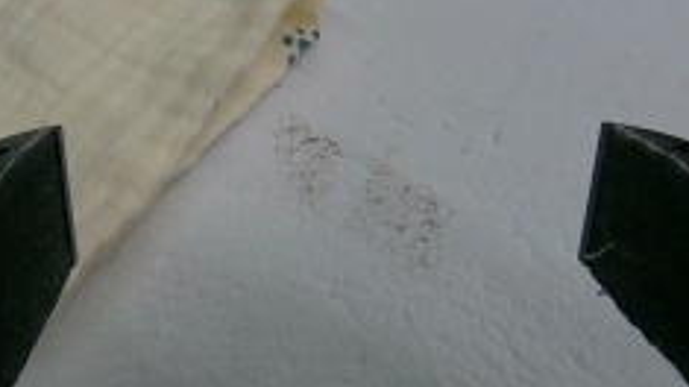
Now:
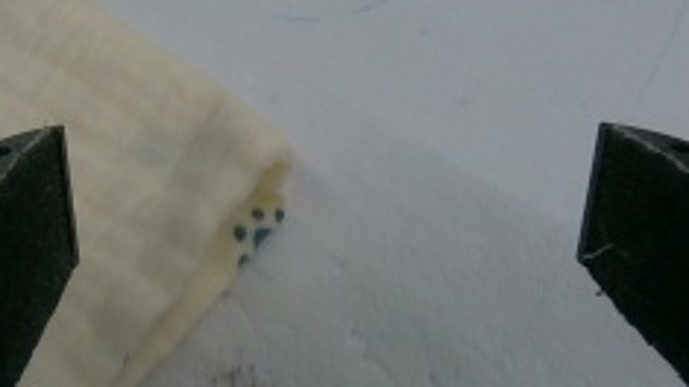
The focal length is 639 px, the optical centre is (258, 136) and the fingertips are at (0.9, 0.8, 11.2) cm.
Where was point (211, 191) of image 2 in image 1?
out of view
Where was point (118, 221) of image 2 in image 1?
[197, 27]
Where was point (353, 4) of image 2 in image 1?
out of view
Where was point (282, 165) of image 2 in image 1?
out of view
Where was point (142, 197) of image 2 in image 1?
[214, 12]
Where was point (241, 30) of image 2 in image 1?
out of view
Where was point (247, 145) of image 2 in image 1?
out of view
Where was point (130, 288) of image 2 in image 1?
[206, 77]
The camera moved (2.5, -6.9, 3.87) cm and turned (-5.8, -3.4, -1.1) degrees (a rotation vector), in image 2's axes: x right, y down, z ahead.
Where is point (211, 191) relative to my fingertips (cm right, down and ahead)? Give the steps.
Same point in image 1: out of view, so can't triangulate
Depth by eye ≈ 14.7 cm
Right of the camera = (x - centre x) × depth / focal length = (211 - 258) × 14.7 / 639 = -1.1 cm
Down from the camera = (y - centre y) × depth / focal length = (191 - 136) × 14.7 / 639 = 1.3 cm
From the fingertips = (right, down, depth) - fingertips = (-1.1, 1.3, 14.7) - (0.9, 0.8, 11.2) = (-2.0, 0.5, 3.5) cm
If I closed now, would that point be between the fingertips? no
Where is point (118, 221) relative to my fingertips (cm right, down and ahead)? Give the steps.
Same point in image 1: (197, 27)
Lens distortion: small
Corrected for the turn = (197, 27) rotated by (5.8, 3.4, 1.1) degrees = (237, -41)
Shift in y = -41 - 221 = -262 px
Pixels from centre = -41 - 136 = -177 px
Depth = (focal length × move down - pixels from centre × move ahead) / shift = (639 × (-6.9) - (-177) × 3.87) / (-262) = (-4409.1 - (-684.99)) / (-262) = -3724.11 / (-262) = 14.2 cm
Right of the camera = (x - centre x) × depth / focal length = (118 - 258) × 14.2 / 639 = -3.1 cm
Down from the camera = (y - centre y) × depth / focal length = (221 - 136) × 14.2 / 639 = 1.9 cm
From the fingertips = (right, down, depth) - fingertips = (-3.1, 1.9, 14.2) - (0.9, 0.8, 11.2) = (-4.0, 1.1, 3.0) cm
If I closed now, would that point be between the fingertips? no
